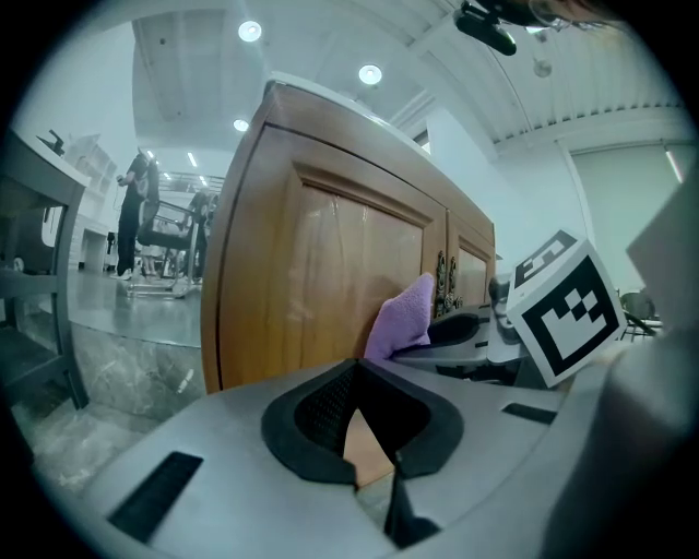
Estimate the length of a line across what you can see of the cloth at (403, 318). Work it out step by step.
True size ≈ 5.2 cm
Edge pixels: (376, 316), (430, 320)
Apparent size = √((430 - 376)² + (320 - 316)²) = 54 px
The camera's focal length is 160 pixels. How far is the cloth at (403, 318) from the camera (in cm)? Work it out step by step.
Distance from the camera = focal length · true size / apparent size = 160 · 5.2 / 54 = 15.4 cm
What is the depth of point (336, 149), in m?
0.15
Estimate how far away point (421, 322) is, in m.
0.15
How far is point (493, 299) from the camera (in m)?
0.12
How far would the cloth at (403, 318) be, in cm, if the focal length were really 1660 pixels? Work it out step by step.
Distance from the camera = focal length · true size / apparent size = 1660 · 5.2 / 54 = 159.9 cm
